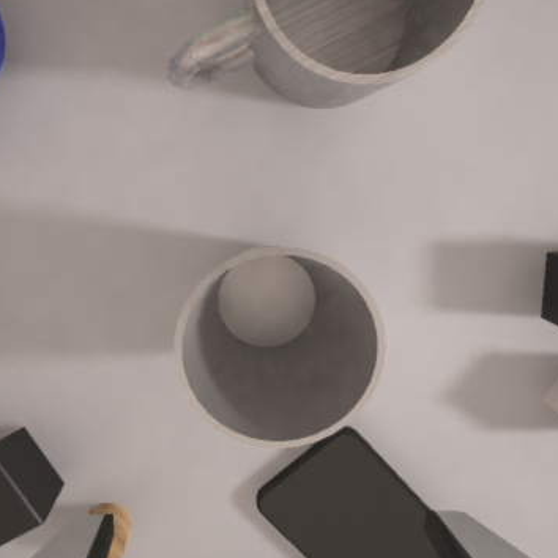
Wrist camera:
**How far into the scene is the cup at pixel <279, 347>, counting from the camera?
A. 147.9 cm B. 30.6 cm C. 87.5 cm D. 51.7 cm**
B

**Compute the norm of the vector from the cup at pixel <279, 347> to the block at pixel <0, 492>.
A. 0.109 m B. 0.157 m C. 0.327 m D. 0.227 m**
B

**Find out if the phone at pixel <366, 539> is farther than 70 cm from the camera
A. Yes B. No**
B

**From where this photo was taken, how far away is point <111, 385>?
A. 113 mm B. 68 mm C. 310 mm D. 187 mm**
C

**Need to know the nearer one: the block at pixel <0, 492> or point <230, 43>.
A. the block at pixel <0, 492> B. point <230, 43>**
B

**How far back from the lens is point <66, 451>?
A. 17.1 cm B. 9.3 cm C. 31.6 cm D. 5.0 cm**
C

